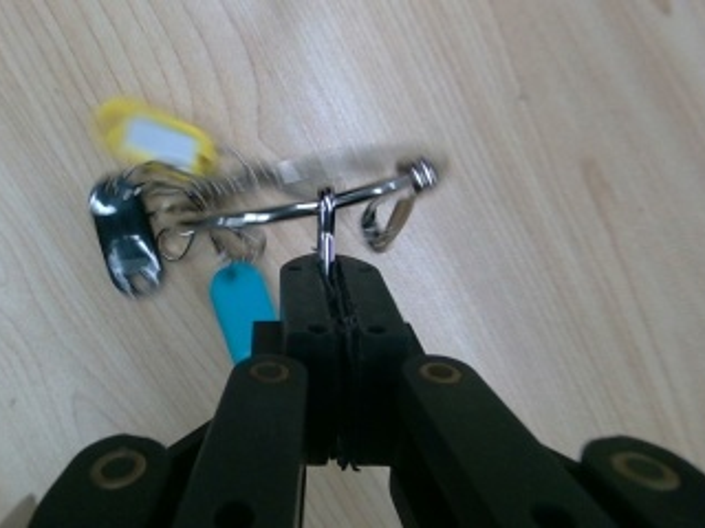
Report the longest visible dimension of the yellow tag at (146, 137). Report lengths in cm. Digits only.
5.0
How far from the camera would you say the yellow tag at (146, 137) is in cm? Digits only.
18.4
will need to grip the yellow tag at (146, 137), how wide is it
Report lengths in cm. Digits only.
2.0
